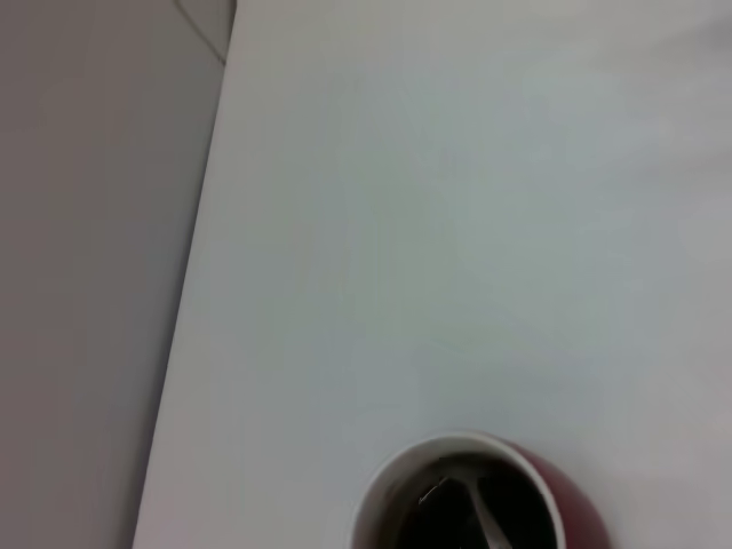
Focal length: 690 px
(1) In terms of distance from the camera, does point (124, 427) exceed point (663, 203)? Answer yes or no.
Solution: yes
(2) Camera distance of point (93, 256)? Give it in m.
Solution: 0.411
(3) Which sits in front relative to the camera, point (604, 383) or point (402, 200)?
Solution: point (604, 383)
(4) How far is point (94, 305) from where the picture was taken? Give it in m.
Solution: 0.406
(5) Give me the depth of point (333, 293). Give it in m.
Solution: 0.414
